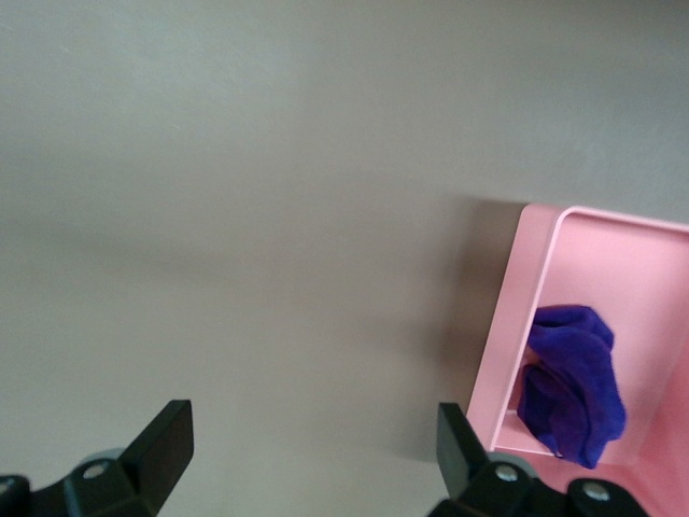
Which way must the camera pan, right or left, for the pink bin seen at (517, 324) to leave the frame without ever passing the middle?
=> Left
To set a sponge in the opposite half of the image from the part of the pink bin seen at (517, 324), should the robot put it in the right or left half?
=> Left
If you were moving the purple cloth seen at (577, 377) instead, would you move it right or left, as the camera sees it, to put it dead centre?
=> Left
